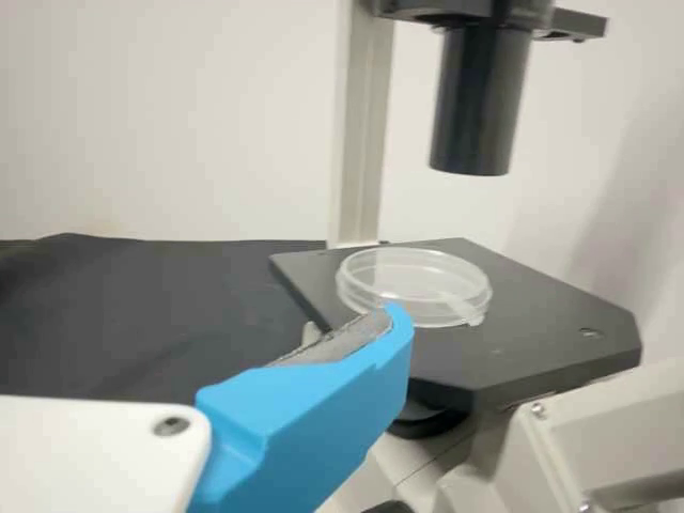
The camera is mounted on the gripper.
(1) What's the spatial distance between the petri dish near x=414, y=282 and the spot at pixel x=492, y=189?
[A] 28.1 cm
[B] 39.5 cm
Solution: [A]
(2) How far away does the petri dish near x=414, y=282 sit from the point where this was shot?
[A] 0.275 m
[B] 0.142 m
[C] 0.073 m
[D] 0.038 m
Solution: [A]
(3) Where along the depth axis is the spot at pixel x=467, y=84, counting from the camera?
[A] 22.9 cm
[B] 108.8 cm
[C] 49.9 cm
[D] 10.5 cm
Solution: [A]
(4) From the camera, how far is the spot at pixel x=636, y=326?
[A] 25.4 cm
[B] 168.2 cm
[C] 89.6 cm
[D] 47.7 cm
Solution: [A]
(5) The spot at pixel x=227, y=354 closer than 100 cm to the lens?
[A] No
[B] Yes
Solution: [B]
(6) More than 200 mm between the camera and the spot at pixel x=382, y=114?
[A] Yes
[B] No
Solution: [A]
